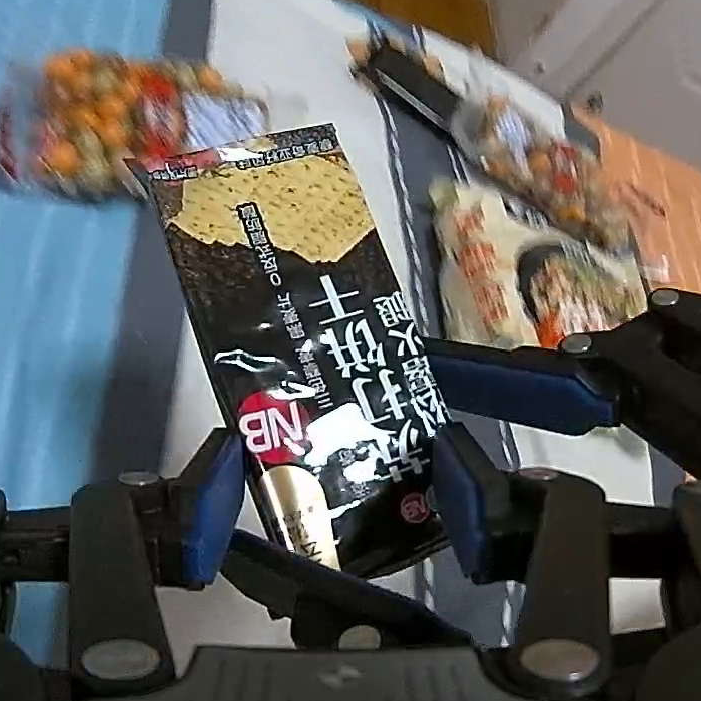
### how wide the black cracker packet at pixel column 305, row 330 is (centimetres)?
It measures about 5.2 centimetres.

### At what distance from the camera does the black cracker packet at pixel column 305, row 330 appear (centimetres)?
Its depth is about 17.6 centimetres.

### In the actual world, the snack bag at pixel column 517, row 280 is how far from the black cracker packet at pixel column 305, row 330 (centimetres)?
Roughly 25.3 centimetres in a straight line.

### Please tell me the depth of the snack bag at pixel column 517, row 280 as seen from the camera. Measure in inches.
Its depth is about 16.0 inches.

